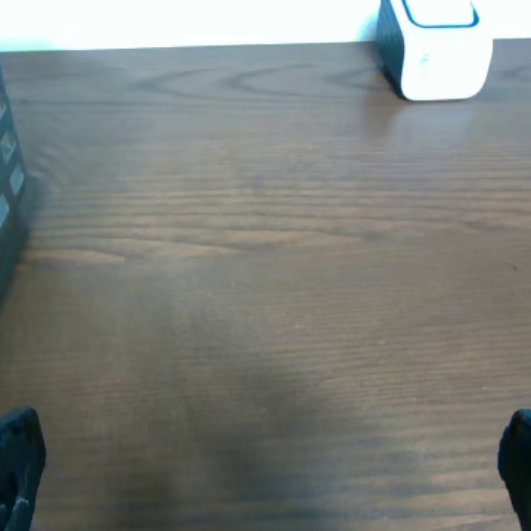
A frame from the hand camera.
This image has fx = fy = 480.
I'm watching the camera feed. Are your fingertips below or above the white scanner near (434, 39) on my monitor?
below
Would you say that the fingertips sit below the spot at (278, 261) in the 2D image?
yes
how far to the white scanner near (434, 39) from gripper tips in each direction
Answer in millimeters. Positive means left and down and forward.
[-148, -67, 405]
